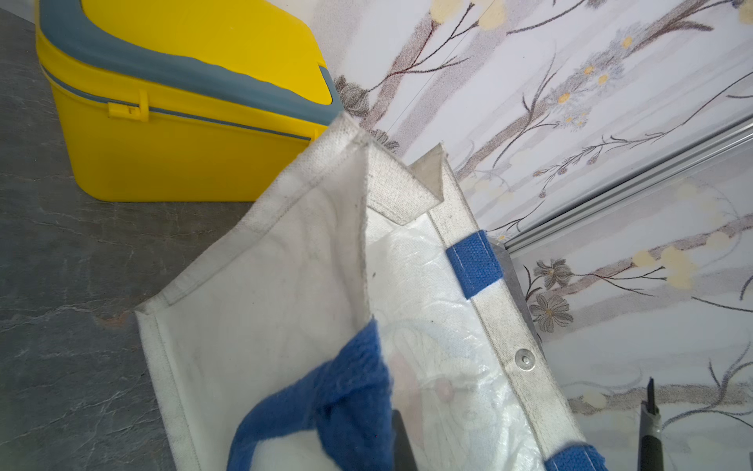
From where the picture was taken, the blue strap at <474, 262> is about 8.1 inches away.
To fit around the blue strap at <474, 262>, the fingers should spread 1.3 inches.
